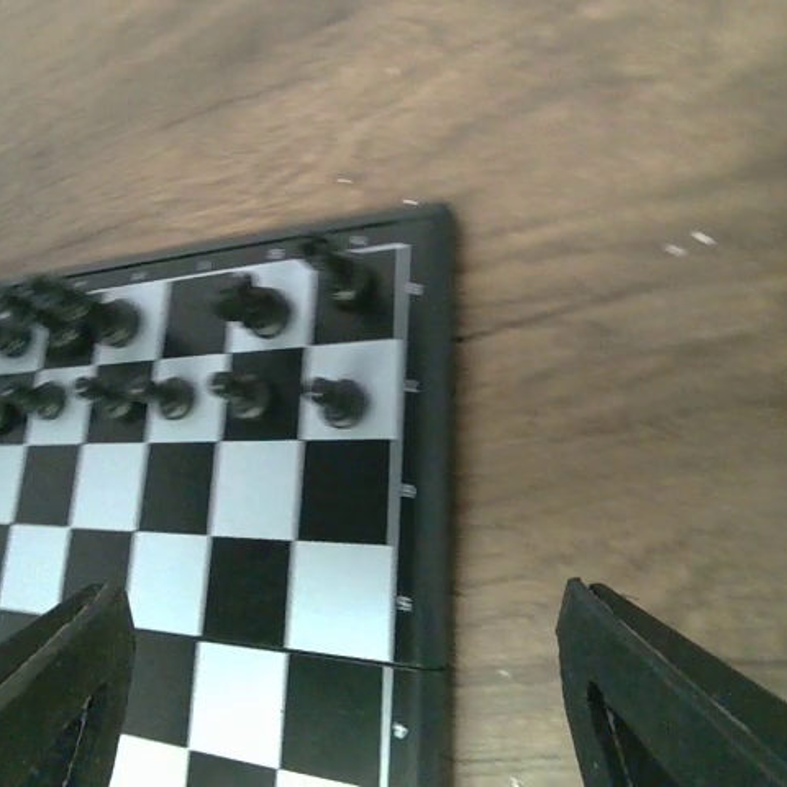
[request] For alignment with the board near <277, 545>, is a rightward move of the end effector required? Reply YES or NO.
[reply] NO
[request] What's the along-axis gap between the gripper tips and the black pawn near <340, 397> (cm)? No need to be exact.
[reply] 10
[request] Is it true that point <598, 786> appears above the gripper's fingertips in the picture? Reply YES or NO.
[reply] NO
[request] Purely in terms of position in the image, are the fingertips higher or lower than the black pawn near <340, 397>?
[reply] lower
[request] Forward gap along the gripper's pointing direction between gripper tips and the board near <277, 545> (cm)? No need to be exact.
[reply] 9
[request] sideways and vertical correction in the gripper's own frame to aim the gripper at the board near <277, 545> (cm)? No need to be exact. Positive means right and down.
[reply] (-2, 6)
